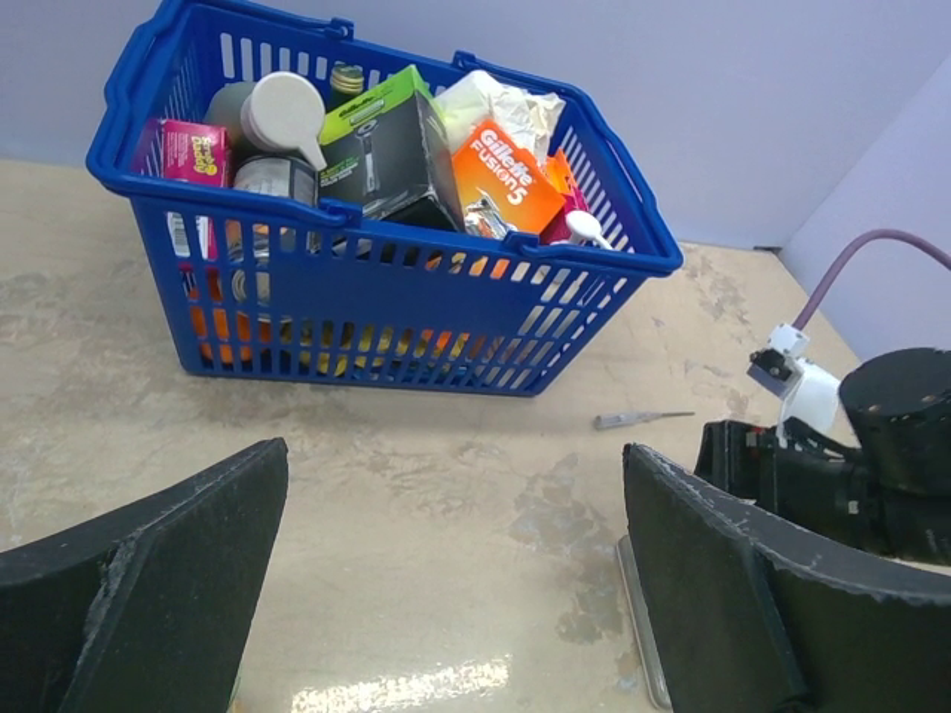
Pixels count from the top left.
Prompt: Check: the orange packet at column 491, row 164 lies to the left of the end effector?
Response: No.

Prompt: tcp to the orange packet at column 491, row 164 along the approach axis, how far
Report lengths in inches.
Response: 14.6

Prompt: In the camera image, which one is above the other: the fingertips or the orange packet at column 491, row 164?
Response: The orange packet at column 491, row 164.

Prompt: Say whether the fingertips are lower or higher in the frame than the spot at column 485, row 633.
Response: Higher.

